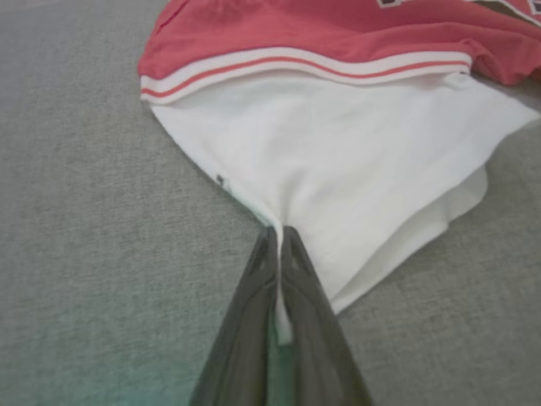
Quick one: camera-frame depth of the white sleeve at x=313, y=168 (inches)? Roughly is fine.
4 in.
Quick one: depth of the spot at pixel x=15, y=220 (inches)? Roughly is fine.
4 in.
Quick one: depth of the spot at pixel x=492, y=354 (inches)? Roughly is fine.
3 in.
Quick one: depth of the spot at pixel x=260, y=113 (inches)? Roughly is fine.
5 in.
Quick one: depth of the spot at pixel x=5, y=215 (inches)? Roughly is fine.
4 in.
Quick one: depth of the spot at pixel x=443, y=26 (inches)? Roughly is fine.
5 in.
